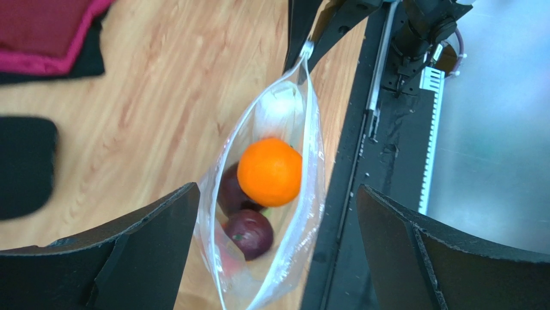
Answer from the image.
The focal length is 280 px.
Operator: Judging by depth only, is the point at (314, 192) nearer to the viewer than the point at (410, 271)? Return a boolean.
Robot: False
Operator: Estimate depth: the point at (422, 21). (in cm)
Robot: Around 42.3 centimeters
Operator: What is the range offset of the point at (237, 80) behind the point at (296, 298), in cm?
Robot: Around 8.0 centimeters
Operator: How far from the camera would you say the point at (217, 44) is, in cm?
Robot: Around 51.5 centimeters
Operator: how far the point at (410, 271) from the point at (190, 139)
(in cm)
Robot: Around 42.9 centimeters
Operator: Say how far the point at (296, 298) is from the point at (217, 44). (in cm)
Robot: Around 45.5 centimeters
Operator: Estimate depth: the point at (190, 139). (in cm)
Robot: Around 46.8 centimeters
